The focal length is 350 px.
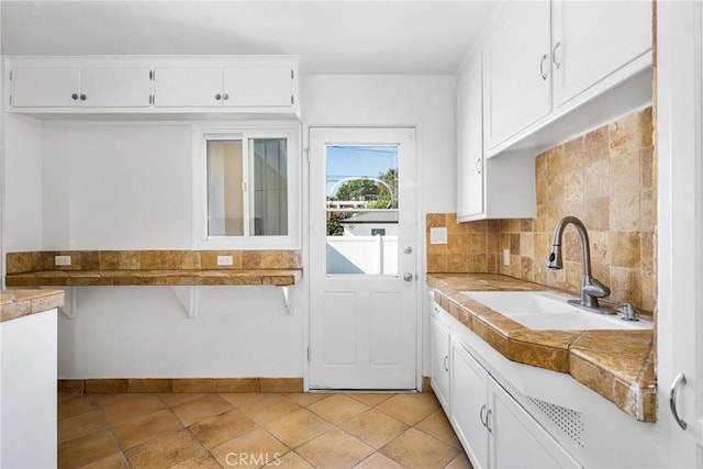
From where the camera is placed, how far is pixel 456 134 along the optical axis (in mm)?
2662

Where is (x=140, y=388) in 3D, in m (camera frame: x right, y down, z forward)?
(-1.62, 1.18, 2.66)

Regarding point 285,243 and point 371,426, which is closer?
point 371,426

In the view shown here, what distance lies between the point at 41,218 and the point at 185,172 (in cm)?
114

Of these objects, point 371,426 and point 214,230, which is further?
point 214,230

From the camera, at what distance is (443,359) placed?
2.20 metres

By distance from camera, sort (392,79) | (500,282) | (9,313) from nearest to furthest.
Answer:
(9,313) → (500,282) → (392,79)

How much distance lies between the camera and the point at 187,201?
2.68m

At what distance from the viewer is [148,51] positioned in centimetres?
230

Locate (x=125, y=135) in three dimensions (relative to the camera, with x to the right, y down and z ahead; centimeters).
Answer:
(-173, -76, 267)

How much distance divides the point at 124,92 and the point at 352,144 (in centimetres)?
160

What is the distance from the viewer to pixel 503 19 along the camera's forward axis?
178 cm

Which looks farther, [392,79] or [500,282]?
[392,79]

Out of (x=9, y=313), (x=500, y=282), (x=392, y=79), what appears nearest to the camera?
(x=9, y=313)

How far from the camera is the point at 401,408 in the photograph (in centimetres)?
239

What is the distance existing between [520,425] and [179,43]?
8.85 ft

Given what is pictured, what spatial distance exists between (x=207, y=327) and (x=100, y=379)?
35.5 inches

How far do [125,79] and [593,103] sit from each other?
2.71 m

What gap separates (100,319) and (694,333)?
3.32 m

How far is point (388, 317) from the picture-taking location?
8.71 feet

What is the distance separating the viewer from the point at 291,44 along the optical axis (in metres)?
2.22

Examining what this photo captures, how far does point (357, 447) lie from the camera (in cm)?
196

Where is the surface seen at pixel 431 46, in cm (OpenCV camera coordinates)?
(51, -121, 224)
